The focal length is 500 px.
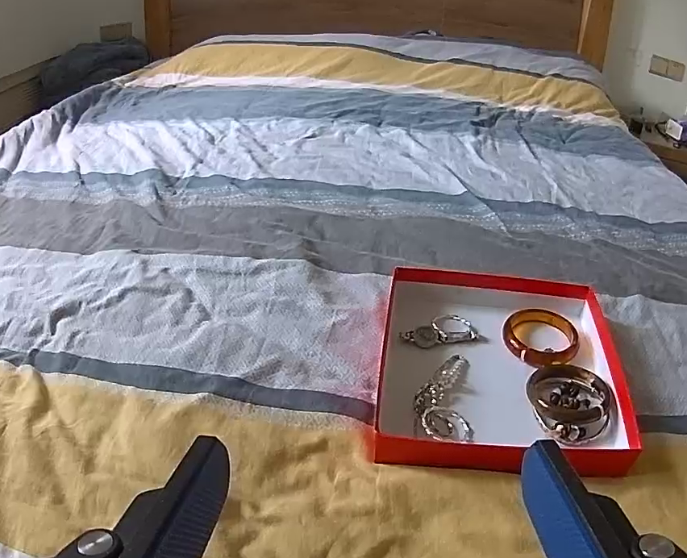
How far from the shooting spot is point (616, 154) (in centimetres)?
101.4

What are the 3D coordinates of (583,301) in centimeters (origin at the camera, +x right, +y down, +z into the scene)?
(24.5, 2.0, 46.9)

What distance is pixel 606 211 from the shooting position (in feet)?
2.432

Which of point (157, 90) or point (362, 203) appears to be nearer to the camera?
point (362, 203)

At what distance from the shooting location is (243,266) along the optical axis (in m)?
0.540

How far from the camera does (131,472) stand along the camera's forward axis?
32.2cm

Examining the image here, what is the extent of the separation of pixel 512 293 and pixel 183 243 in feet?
1.274

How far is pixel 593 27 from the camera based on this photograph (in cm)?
156.5

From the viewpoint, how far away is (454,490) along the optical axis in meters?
0.317

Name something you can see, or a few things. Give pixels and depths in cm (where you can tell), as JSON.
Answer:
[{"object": "amber bangle", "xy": [540, 335]}, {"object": "striped bed", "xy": [204, 251], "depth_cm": 57.1}]

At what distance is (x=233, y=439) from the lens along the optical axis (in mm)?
355

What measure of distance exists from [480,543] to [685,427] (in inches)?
9.02

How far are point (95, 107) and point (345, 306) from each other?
1161 millimetres

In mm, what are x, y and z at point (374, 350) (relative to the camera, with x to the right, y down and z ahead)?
(28, 64, 447)

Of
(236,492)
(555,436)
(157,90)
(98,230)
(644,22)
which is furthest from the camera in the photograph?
(644,22)

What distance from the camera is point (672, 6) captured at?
1.491 metres

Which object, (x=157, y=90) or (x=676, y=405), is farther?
(x=157, y=90)

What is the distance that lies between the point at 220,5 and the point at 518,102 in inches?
48.07
